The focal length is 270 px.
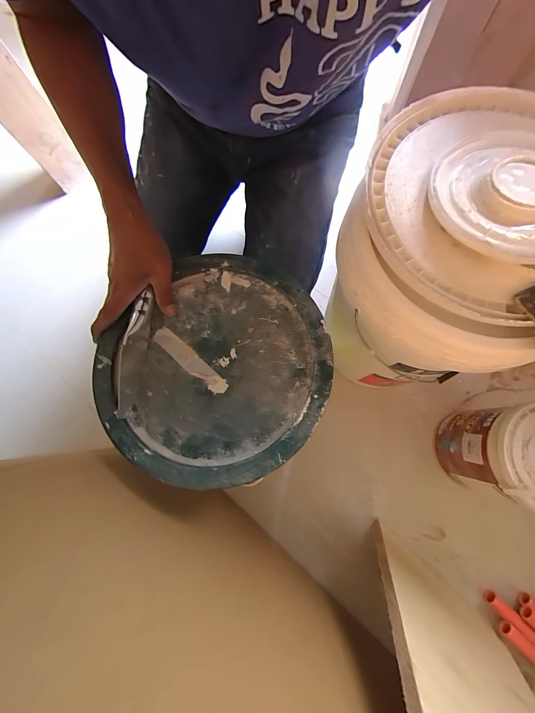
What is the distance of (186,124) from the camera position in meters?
0.490

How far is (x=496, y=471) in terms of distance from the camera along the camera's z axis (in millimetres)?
432

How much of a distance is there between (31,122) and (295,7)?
81.2 cm

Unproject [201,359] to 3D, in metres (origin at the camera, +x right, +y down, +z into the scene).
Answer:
(-0.088, 0.004, 0.360)

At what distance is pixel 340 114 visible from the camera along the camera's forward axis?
46.5cm

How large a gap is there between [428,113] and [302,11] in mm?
223

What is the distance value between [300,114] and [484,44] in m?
0.500

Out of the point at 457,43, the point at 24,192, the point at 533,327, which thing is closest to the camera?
the point at 533,327

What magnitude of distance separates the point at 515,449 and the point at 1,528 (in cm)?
65.5

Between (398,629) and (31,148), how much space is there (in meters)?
1.240

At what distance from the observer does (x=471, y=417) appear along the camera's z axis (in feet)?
1.741

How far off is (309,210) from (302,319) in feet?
0.875

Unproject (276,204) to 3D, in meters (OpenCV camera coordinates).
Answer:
(0.018, -0.285, 0.508)

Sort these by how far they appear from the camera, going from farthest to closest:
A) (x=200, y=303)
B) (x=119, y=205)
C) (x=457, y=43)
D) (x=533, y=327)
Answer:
(x=457, y=43)
(x=200, y=303)
(x=119, y=205)
(x=533, y=327)

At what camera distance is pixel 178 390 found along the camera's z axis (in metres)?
0.351

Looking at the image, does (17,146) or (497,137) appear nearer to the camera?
(497,137)

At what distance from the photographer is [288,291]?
14.26 inches

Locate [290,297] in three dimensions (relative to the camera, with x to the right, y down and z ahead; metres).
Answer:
(0.031, -0.078, 0.362)

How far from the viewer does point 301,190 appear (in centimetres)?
49.2

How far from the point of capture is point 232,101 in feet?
0.983

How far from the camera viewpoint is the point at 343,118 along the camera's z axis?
47.0 centimetres

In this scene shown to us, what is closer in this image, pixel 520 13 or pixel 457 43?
pixel 520 13
